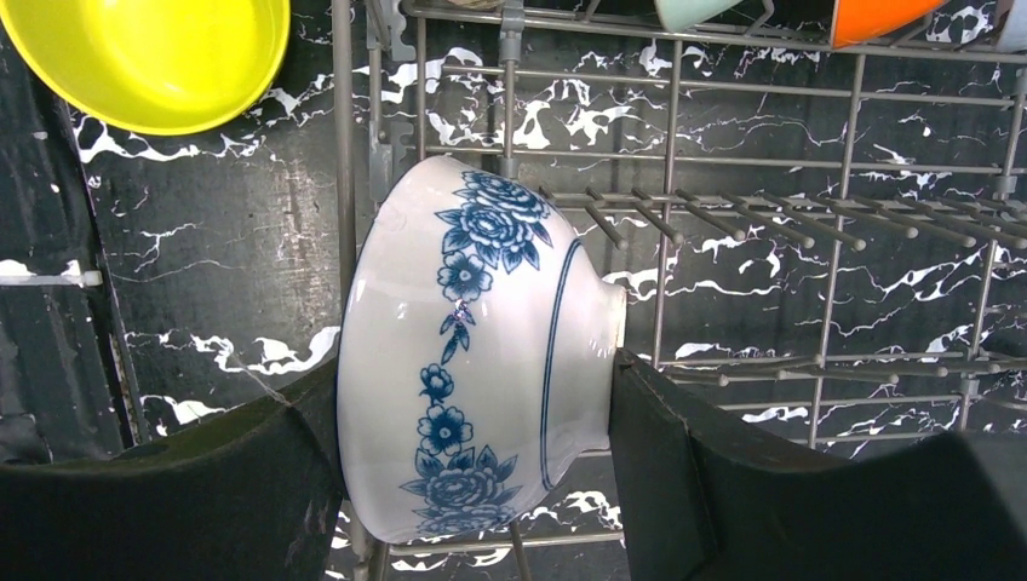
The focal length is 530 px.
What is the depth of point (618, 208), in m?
0.321
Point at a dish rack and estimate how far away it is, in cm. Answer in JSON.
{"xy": [814, 220], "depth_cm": 33.9}
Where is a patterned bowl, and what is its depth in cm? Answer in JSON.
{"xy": [482, 329], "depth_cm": 11.6}
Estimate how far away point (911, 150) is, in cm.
34.3
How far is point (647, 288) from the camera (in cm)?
33.5
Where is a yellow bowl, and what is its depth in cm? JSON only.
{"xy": [161, 65], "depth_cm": 26.2}
